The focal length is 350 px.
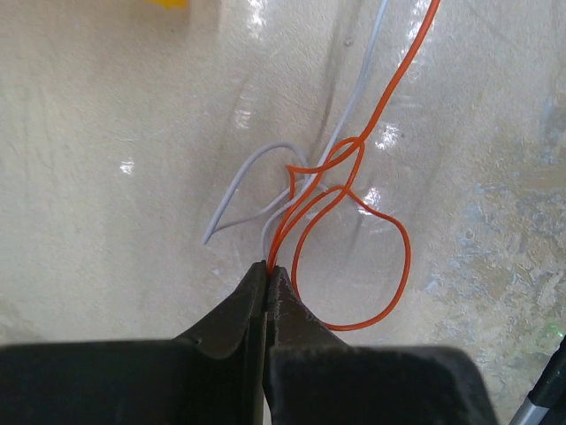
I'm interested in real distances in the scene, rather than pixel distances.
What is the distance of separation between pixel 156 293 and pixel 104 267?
3.0 centimetres

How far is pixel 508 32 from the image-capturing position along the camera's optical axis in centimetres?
12.6

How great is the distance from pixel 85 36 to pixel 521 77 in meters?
0.172

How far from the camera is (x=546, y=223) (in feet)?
0.508

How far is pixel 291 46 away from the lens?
0.133 metres

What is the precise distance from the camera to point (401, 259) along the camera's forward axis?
167 millimetres

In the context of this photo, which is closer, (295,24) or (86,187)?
(295,24)

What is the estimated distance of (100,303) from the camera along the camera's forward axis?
0.190 meters

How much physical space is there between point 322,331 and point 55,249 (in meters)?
0.162

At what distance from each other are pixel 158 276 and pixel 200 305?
2.7 cm

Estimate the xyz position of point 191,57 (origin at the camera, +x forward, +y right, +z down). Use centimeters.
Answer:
(13.7, -3.9, -6.3)

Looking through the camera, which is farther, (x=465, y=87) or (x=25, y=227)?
(x=25, y=227)

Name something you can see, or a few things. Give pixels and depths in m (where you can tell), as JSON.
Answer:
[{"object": "orange cable", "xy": [407, 257]}, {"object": "white cable", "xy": [234, 183]}, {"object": "worktop", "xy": [107, 177], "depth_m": 0.160}]

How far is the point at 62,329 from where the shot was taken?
200mm

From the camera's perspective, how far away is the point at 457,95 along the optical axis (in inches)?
5.35

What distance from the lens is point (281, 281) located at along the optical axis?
119 millimetres

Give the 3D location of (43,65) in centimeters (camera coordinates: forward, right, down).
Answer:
(14.1, -10.2, -6.2)

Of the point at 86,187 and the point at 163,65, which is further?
the point at 86,187
